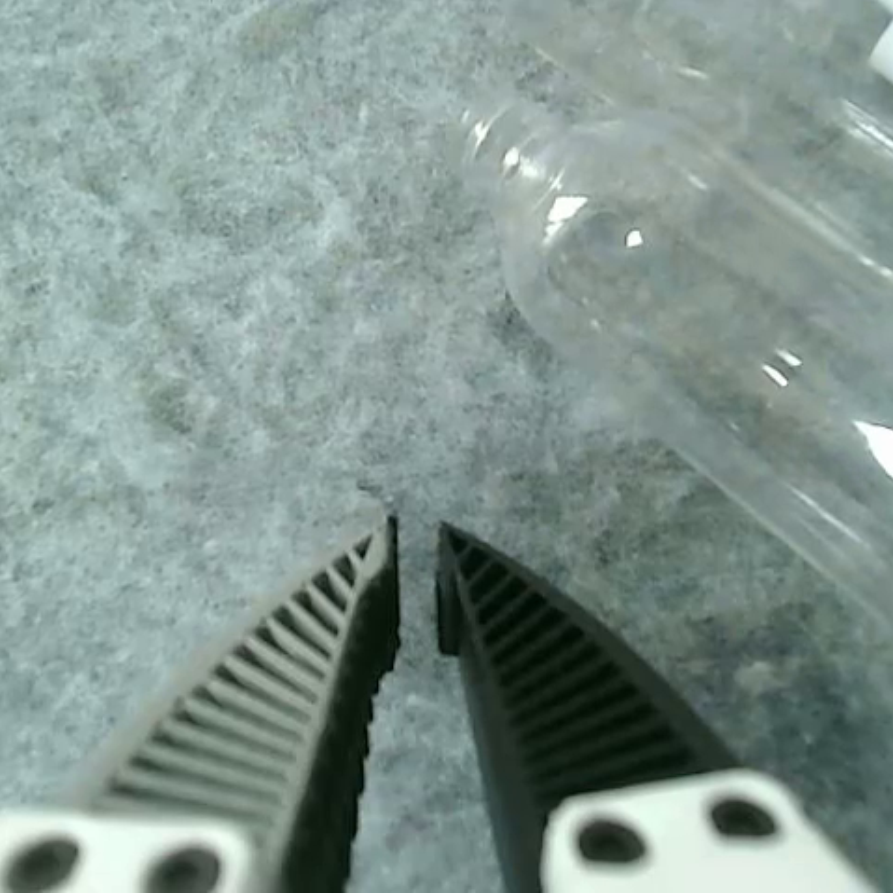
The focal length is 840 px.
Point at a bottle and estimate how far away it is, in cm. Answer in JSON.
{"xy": [890, 444], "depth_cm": 14.0}
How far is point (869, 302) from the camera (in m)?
0.145
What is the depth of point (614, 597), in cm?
14.1
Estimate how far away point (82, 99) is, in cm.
17.6
